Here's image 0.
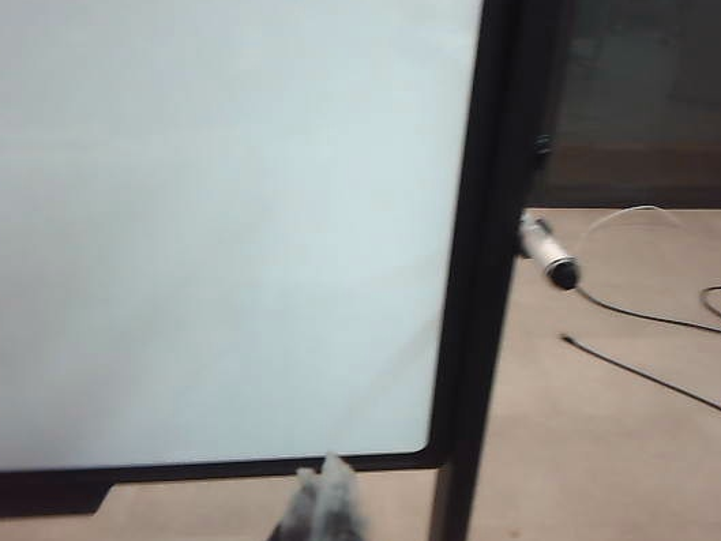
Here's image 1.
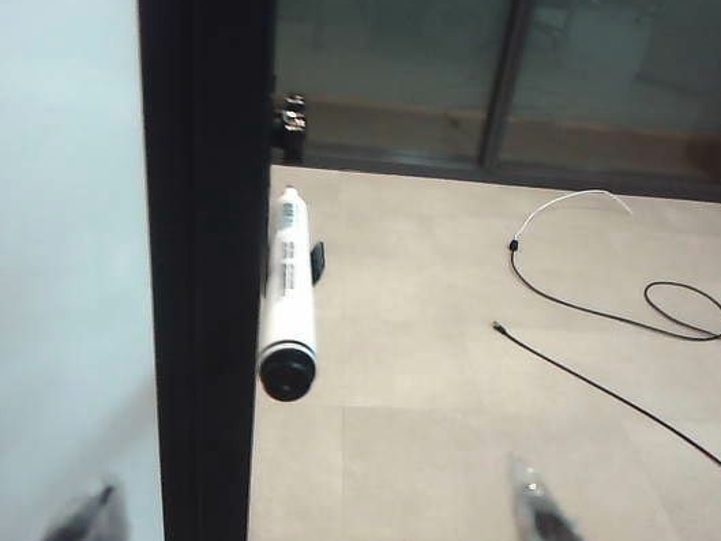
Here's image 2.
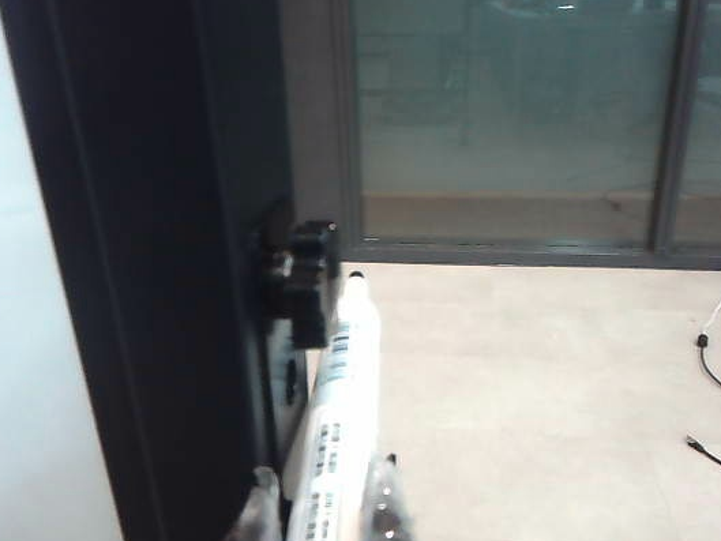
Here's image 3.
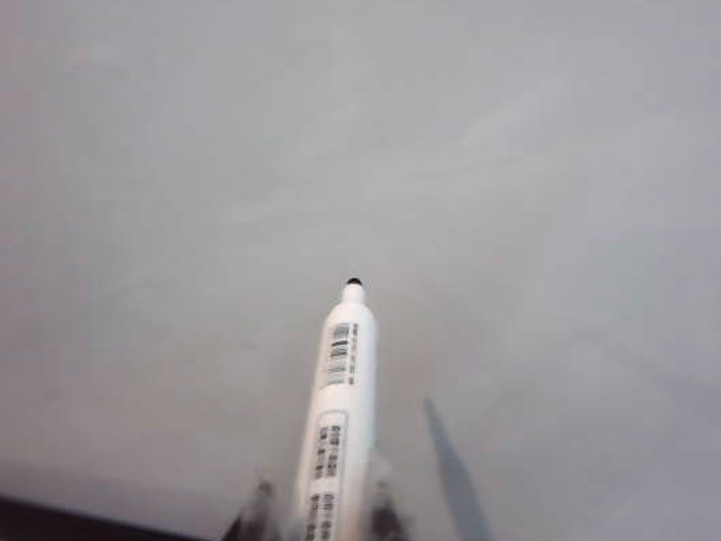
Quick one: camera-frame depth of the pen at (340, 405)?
12.9 centimeters, roughly.

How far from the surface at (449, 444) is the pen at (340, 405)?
About 17.1 centimeters apart.

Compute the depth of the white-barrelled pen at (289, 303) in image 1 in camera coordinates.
It's about 18.8 centimeters away.

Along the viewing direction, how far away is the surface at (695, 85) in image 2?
Depth: 193.7 centimeters.

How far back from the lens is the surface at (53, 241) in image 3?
Looks like 66.2 centimeters.

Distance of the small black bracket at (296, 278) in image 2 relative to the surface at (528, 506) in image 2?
~126.4 centimeters

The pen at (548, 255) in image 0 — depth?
Close to 31.7 centimeters.

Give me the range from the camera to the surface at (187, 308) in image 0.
36.4 centimeters, roughly.

